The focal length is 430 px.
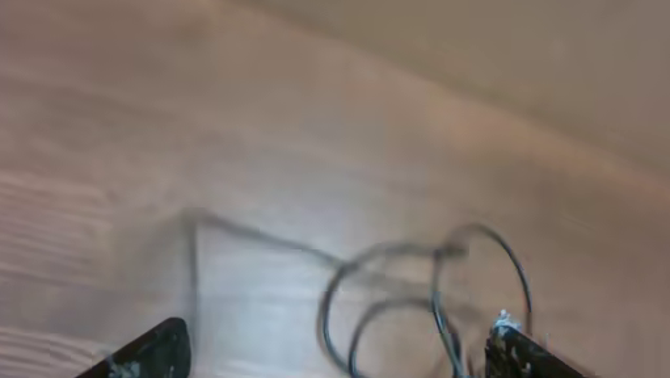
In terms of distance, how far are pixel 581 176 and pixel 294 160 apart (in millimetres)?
413

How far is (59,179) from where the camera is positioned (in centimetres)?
37.0

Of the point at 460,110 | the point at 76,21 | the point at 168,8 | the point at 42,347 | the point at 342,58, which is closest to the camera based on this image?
the point at 42,347

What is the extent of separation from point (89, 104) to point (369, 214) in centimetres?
29.1

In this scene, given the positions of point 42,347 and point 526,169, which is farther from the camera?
point 526,169

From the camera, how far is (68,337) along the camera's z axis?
0.338 meters

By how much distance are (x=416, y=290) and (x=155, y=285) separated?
0.256m

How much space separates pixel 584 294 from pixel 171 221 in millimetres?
494

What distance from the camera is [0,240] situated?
343mm

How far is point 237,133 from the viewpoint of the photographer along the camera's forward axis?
0.437m

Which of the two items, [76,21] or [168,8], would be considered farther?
[168,8]

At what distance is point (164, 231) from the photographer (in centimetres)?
38.6

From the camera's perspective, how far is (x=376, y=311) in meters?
0.429

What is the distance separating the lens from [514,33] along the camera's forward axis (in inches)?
18.39

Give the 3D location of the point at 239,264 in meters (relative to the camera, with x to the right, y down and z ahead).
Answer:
(-0.089, 0.070, 0.398)

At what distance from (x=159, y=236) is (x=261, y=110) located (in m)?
0.164

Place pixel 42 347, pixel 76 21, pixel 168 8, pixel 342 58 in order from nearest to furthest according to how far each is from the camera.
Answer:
1. pixel 42 347
2. pixel 76 21
3. pixel 168 8
4. pixel 342 58

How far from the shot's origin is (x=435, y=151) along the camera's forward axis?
0.514 meters

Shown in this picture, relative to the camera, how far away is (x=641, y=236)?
23.35 inches

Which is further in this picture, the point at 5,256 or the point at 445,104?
the point at 445,104

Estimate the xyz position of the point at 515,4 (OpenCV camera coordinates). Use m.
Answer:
(0.187, -0.190, 0.434)

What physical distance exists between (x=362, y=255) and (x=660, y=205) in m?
0.501

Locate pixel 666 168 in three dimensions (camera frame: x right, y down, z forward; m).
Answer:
(0.520, -0.032, 0.650)
